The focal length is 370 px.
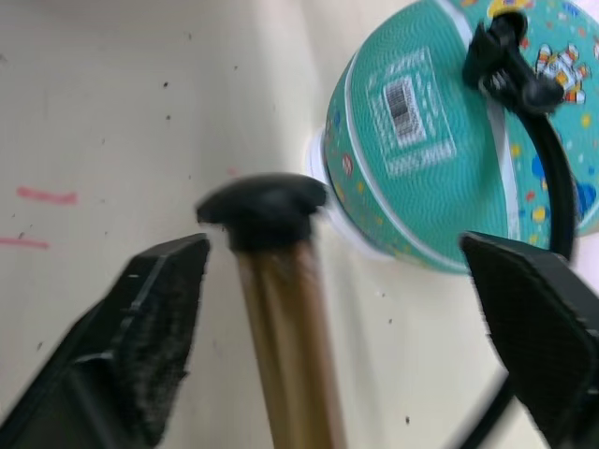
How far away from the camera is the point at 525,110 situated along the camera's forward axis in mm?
127

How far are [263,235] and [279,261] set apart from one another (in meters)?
0.011

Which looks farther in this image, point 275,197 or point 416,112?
point 416,112

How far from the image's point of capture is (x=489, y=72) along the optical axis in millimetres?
139

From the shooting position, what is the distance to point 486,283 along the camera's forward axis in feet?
0.287

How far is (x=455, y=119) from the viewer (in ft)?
0.517

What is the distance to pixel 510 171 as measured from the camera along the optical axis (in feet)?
0.505

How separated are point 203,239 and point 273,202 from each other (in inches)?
1.09

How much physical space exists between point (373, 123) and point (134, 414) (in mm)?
162

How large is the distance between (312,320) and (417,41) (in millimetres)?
137

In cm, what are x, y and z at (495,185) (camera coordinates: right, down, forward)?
(8.5, -1.5, 15.8)

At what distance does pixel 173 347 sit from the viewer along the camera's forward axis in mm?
75

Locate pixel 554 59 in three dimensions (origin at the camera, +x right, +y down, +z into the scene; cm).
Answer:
(11.2, -7.1, 15.9)

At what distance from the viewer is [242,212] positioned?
0.392ft

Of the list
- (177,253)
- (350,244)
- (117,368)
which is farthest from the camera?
(350,244)

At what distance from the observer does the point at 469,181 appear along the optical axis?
16.1 cm

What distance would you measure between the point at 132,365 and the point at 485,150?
0.500 ft

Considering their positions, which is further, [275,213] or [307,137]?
[307,137]

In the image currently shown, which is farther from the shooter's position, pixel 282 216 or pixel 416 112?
pixel 416 112

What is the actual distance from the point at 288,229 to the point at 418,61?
4.19 inches

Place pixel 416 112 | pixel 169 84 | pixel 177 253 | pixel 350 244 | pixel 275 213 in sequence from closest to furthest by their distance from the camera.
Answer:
pixel 177 253, pixel 275 213, pixel 416 112, pixel 169 84, pixel 350 244

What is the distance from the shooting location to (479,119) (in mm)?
153

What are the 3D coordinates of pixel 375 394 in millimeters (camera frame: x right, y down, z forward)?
(46, 103, 217)
